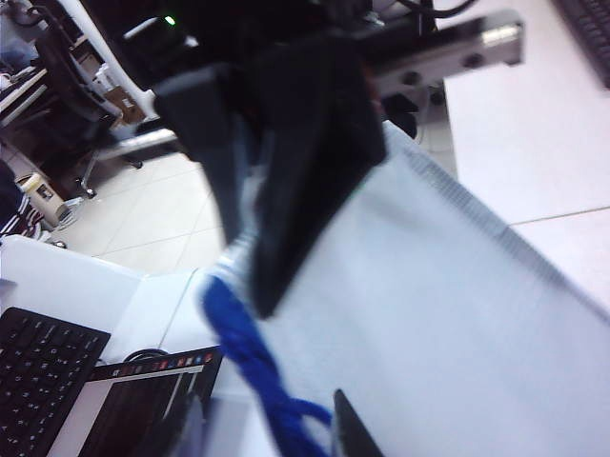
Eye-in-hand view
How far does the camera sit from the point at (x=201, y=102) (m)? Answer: 0.145
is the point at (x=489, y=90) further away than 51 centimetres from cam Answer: yes
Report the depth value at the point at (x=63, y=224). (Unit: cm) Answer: 303.3
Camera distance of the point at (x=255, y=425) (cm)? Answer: 44.5
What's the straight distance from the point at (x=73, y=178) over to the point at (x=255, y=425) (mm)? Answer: 3327
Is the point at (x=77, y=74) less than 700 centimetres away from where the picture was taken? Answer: yes
